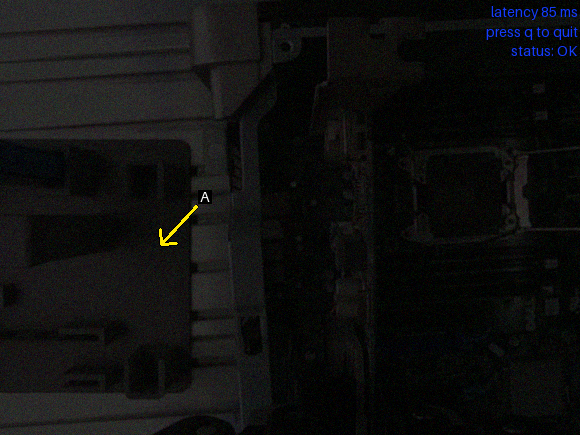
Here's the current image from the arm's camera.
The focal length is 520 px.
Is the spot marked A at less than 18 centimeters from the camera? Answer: no
